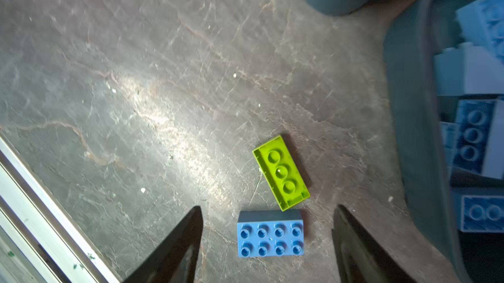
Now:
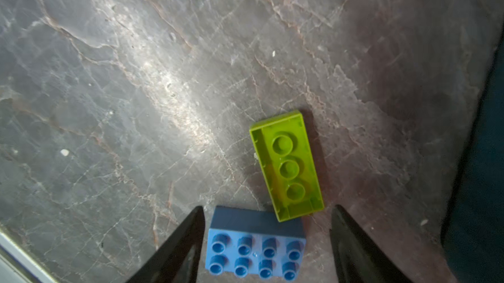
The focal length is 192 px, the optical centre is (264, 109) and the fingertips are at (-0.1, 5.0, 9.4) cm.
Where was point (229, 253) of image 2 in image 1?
[252, 239]
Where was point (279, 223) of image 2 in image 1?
[282, 212]
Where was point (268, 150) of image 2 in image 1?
[265, 161]
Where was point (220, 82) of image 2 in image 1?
[232, 127]
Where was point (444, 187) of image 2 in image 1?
[393, 168]
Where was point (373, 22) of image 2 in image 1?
[311, 76]
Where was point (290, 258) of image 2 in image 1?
[293, 235]
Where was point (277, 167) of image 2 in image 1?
[273, 172]
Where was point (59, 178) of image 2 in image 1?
[139, 209]
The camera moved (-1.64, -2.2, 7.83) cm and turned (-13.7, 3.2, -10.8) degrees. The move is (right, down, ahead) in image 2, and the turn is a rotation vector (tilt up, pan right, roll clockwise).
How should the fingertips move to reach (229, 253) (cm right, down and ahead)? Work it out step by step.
Same point in image 1: (252, 239)
Lens distortion: small
Without the rotation = (252, 239) rotated by (13.7, -3.2, 10.8) degrees = (226, 177)
Parallax in y = 177 - 253 = -76 px
Pixels from centre = 177 - 109 = 68 px
Depth = (focal length * move down - pixels from centre * move ahead) / parallax = (192 * (-2.2) - 68 * 7.83) / (-76) = (-422.4 - 532.44) / (-76) = -954.84 / (-76) = 12.6 cm
Right of the camera ≈ -2.3 cm
Down from the camera ≈ 8.8 cm
Offset = (right, down, depth) - fingertips = (-2.3, 8.8, 12.6) - (-0.1, 5.0, 9.4) = (-2.2, 3.8, 3.2) cm
Between the fingers? no
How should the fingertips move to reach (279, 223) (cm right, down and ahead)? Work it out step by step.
Same point in image 1: (282, 212)
Lens distortion: small
Without the rotation = (282, 212) rotated by (13.7, -3.2, 10.8) degrees = (256, 159)
Parallax in y = 159 - 223 = -64 px
Pixels from centre = 159 - 109 = 50 px
Depth = (focal length * move down - pixels from centre * move ahead) / parallax = (192 * (-2.2) - 50 * 7.83) / (-64) = (-422.4 - 391.5) / (-64) = -813.9 / (-64) = 12.7 cm
Right of the camera ≈ 1.0 cm
Down from the camera ≈ 7.1 cm
Offset = (right, down, depth) - fingertips = (1.0, 7.1, 12.7) - (-0.1, 5.0, 9.4) = (1.1, 2.1, 3.3) cm
Between the fingers? no
